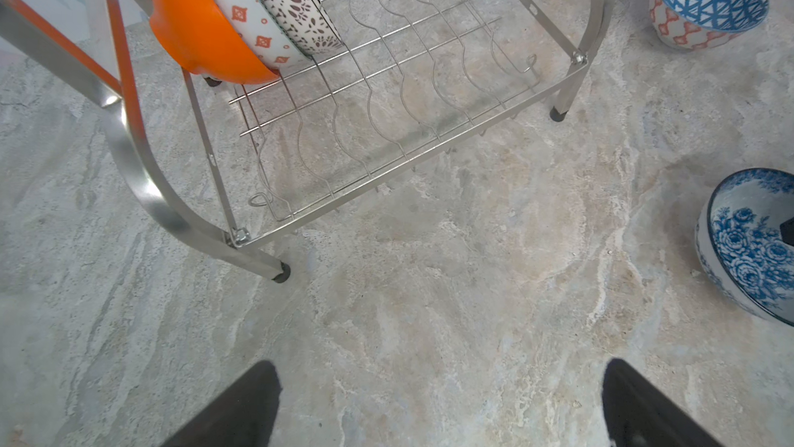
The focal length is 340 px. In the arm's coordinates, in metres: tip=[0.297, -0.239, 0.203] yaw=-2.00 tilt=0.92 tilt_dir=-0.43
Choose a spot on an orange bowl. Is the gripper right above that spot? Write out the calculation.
Orange bowl: at (194, 31)
Going straight down, the gripper lands at: (438, 368)
Gap right in the picture: about -0.175 m
Gap up in the picture: about 0.206 m
Picture right, in the arm's axes = (cos(yaw), sin(yaw)) = (cos(-2.00), sin(-2.00)) = (-0.416, -0.909)
Picture up, in the arm's axes = (-sin(yaw), cos(yaw)) = (0.909, -0.416)
Move = gap right * picture right + gap up * picture up = -0.175 * (-0.416, -0.909) + 0.206 * (0.909, -0.416) = (0.260, 0.073) m
Target = tip + move = (0.297, -0.239) + (0.260, 0.073) = (0.557, -0.166) m
Length of the move = sqrt(0.260^2 + 0.073^2) = 0.270 m
Lined up (within 0.02 m)? 0.270 >= 0.02, so no
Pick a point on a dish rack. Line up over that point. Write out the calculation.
Dish rack: at (426, 79)
Going straight down, the gripper lands at: (438, 368)
Gap right in the picture: about -0.012 m
Gap up in the picture: about 0.272 m
Picture right, in the arm's axes = (cos(yaw), sin(yaw)) = (cos(-2.00), sin(-2.00)) = (-0.416, -0.909)
Picture up, in the arm's axes = (-sin(yaw), cos(yaw)) = (0.909, -0.416)
Move = gap right * picture right + gap up * picture up = -0.012 * (-0.416, -0.909) + 0.272 * (0.909, -0.416) = (0.252, -0.102) m
Target = tip + move = (0.297, -0.239) + (0.252, -0.102) = (0.549, -0.341) m
Length of the move = sqrt(0.252^2 + (-0.102)^2) = 0.272 m
Lined up already (within 0.02 m)? 0.272 >= 0.02, so no
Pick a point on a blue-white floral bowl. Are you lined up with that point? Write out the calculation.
Blue-white floral bowl: at (782, 282)
Going straight down, the gripper lands at: (438, 368)
Gap right in the picture: about 0.290 m
Gap up in the picture: about 0.057 m
Picture right, in the arm's axes = (cos(yaw), sin(yaw)) = (cos(-2.00), sin(-2.00)) = (-0.416, -0.909)
Picture up, in the arm's axes = (-sin(yaw), cos(yaw)) = (0.909, -0.416)
Move = gap right * picture right + gap up * picture up = 0.290 * (-0.416, -0.909) + 0.057 * (0.909, -0.416) = (-0.069, -0.287) m
Target = tip + move = (0.297, -0.239) + (-0.069, -0.287) = (0.228, -0.526) m
Length of the move = sqrt((-0.069)^2 + (-0.287)^2) = 0.295 m
Lined up (within 0.02 m)? 0.295 >= 0.02, so no
